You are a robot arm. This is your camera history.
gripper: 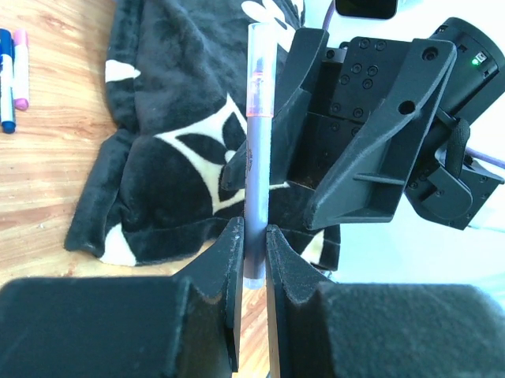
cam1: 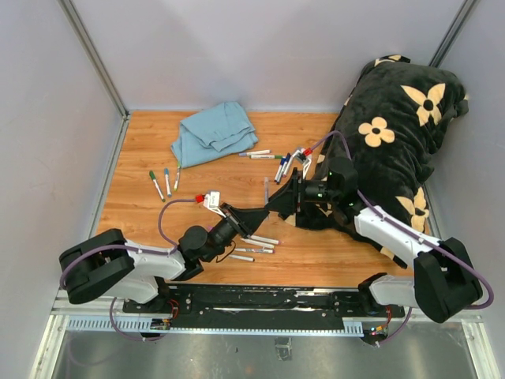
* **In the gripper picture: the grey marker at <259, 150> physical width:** 10 mm
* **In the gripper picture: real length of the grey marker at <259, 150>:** 117 mm
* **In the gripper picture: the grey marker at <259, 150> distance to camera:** 135 mm
